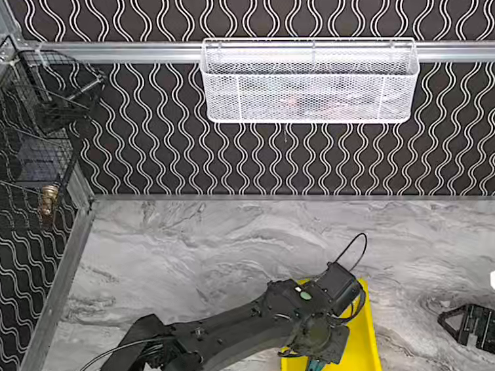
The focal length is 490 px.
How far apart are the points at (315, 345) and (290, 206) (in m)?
0.514
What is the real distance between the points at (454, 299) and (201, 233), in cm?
59.0
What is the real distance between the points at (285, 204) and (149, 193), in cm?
35.7
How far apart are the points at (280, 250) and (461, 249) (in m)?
0.419
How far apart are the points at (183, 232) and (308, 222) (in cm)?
30.0
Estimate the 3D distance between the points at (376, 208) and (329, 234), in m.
0.148
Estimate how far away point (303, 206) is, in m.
1.215
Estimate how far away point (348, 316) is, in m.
0.758
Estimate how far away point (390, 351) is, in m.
0.968
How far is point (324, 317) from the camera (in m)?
0.666
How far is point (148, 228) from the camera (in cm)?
117.3
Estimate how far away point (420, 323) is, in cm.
101.1
